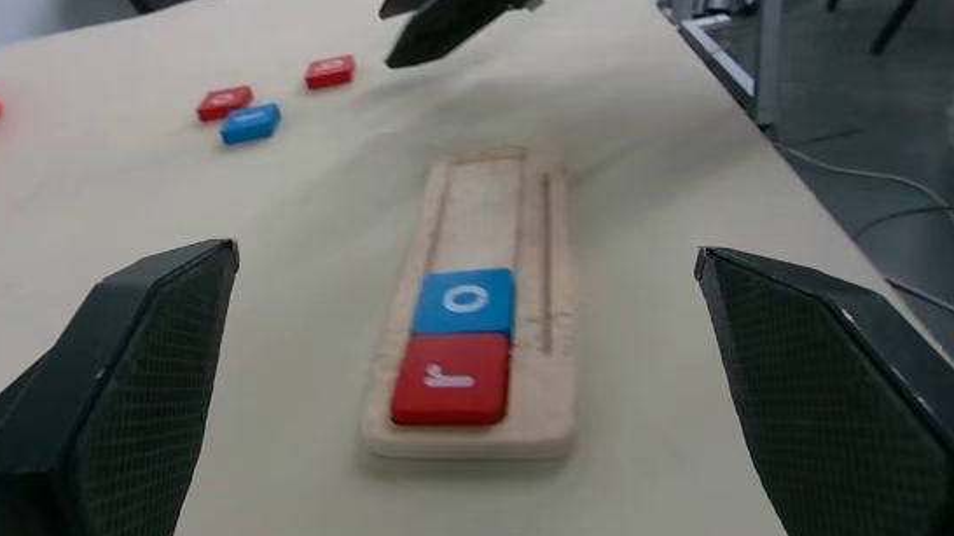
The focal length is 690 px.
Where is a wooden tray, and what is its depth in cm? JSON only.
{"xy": [497, 203], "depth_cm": 27.4}
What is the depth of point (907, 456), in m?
0.062
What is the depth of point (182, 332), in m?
0.080
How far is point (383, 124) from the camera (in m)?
0.371
